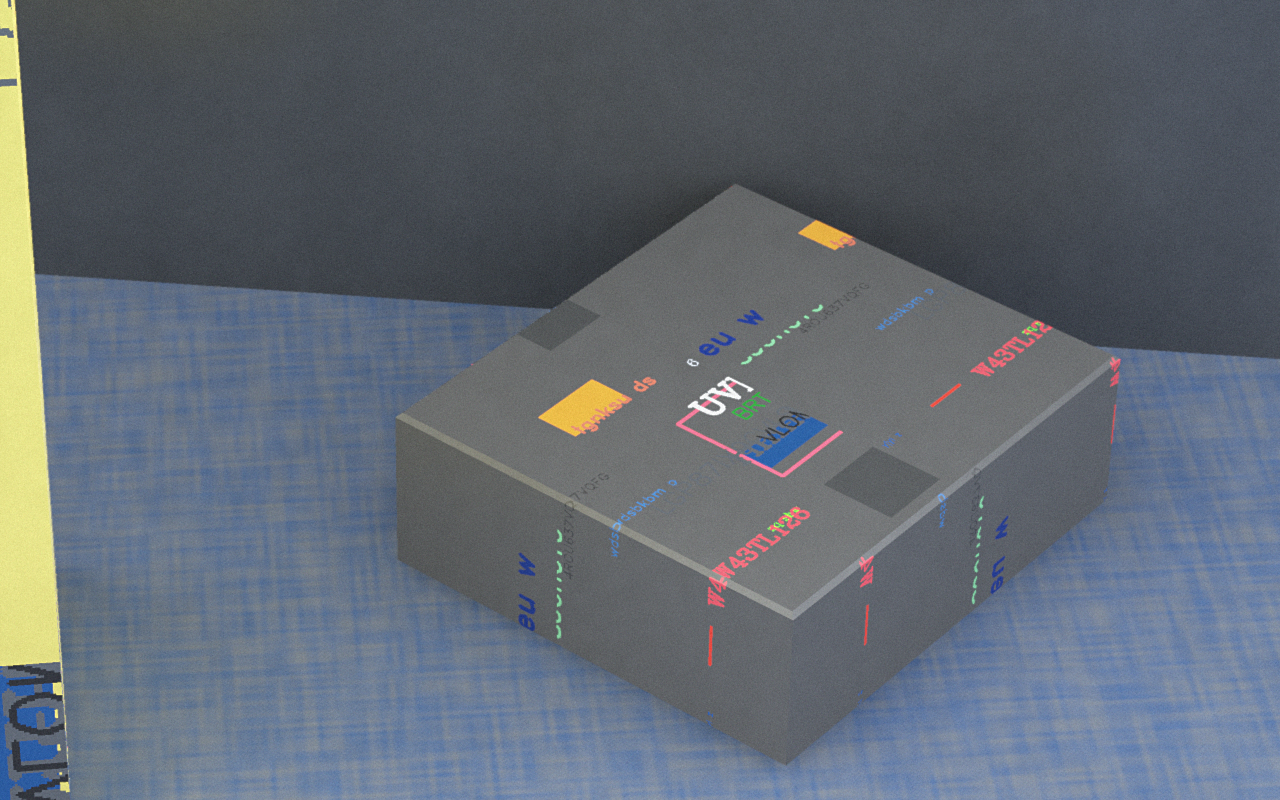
**What's the z-distance of point (1206, 504) from the camera in cm?**
73.4

**depth from camera for the box at (755, 467)
I need it in cm.**
69.0

**Depth of point (372, 285) from the viewer in cm?**
77.5

**I want to know how far point (198, 483) is from the camera. I need it in cm.**
73.3

